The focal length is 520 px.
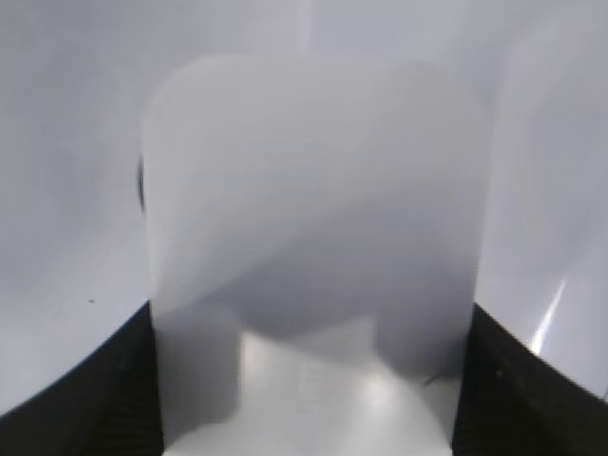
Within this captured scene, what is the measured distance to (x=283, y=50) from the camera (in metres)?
0.208

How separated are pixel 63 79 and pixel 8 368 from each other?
0.135 m

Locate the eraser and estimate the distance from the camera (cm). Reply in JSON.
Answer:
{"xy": [310, 249], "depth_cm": 10.1}

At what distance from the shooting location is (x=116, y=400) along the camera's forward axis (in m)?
0.081

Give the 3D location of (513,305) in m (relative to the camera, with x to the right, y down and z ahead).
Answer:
(0.096, 0.036, 0.237)

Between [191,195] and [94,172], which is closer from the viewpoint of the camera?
[191,195]

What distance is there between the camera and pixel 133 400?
0.088 m

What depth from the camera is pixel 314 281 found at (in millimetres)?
102

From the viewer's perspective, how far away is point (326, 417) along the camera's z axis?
11.0cm

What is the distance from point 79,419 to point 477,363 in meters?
0.065

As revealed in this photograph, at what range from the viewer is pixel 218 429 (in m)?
0.110

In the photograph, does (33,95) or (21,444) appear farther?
(33,95)

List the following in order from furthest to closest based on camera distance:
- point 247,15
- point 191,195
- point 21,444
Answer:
point 247,15
point 191,195
point 21,444

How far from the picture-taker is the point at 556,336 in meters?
0.241

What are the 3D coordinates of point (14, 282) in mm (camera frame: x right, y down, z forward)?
(-128, 24, 233)

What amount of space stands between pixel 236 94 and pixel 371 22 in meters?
0.130

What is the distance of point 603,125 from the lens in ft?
0.709

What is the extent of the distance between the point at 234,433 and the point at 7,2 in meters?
0.191
